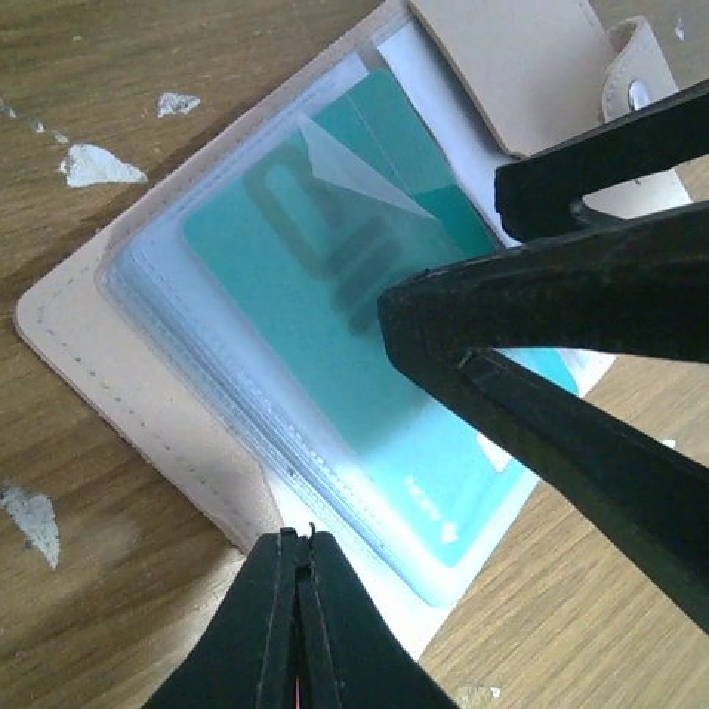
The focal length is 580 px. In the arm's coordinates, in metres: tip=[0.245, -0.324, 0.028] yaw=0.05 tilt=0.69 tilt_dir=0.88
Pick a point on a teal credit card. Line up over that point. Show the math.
Teal credit card: at (355, 206)
Spot straight below the gripper: (253, 545)
Offset right in the image ~ 0.014 m
Offset up in the image ~ 0.063 m
Image right, in the arm's axes = (cos(yaw), sin(yaw)) = (cos(0.05), sin(0.05)) = (0.999, 0.050)
Image up, in the arm's axes = (-sin(yaw), cos(yaw)) = (-0.050, 0.999)
Move = offset right * image right + offset up * image up = 0.014 * (0.999, 0.050) + 0.063 * (-0.050, 0.999) = (0.011, 0.064) m
Goal = tip + move = (0.245, -0.324) + (0.011, 0.064) = (0.256, -0.260) m
Distance to move = sqrt(0.011**2 + 0.064**2) = 0.065 m
Lined up to begin with (within 0.02 m)? 0.065 >= 0.02, so no
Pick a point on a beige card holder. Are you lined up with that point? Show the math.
Beige card holder: at (65, 318)
Spot straight below the gripper: (253, 545)
Offset right in the image ~ -0.034 m
Offset up in the image ~ 0.042 m
Image right, in the arm's axes = (cos(yaw), sin(yaw)) = (cos(0.05), sin(0.05)) = (0.999, 0.050)
Image up, in the arm's axes = (-sin(yaw), cos(yaw)) = (-0.050, 0.999)
Move = offset right * image right + offset up * image up = -0.034 * (0.999, 0.050) + 0.042 * (-0.050, 0.999) = (-0.036, 0.040) m
Goal = tip + move = (0.245, -0.324) + (-0.036, 0.040) = (0.209, -0.284) m
Distance to move = sqrt((-0.036)**2 + 0.040**2) = 0.054 m
Lined up (within 0.02 m)? 0.054 >= 0.02, so no
